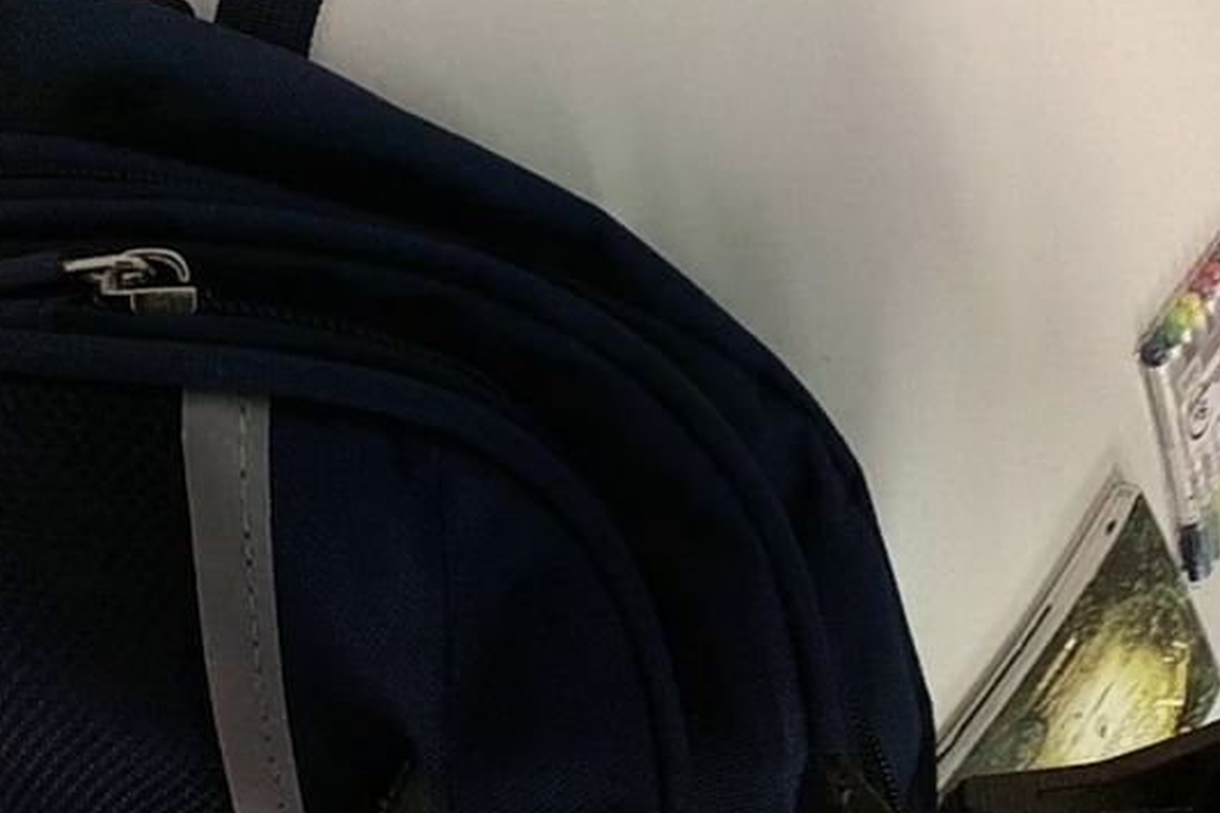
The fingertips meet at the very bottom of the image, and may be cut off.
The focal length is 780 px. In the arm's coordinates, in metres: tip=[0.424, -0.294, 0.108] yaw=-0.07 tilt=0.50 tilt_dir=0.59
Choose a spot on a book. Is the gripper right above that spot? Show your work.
Book: at (1108, 669)
Where the gripper would land: (590, 737)
Error right in the image ≈ 0.269 m
Error up in the image ≈ -0.101 m (measured parallel to the ground, though from here the point appears above the landing spot)
Image right, in the arm's axes = (cos(yaw), sin(yaw)) = (cos(-0.07), sin(-0.07)) = (0.998, -0.070)
Image up, in the arm's axes = (-sin(yaw), cos(yaw)) = (0.070, 0.998)
Move = error right × image right + error up × image up = 0.269 × (0.998, -0.070) + (-0.101) × (0.070, 0.998) = (0.261, -0.120) m
New position = tip + move = (0.424, -0.294) + (0.261, -0.120) = (0.685, -0.414) m
Distance to move = √(0.261² + (-0.120)²) = 0.287 m
Lined up (within 0.02 m)? 0.287 ≥ 0.02, so no
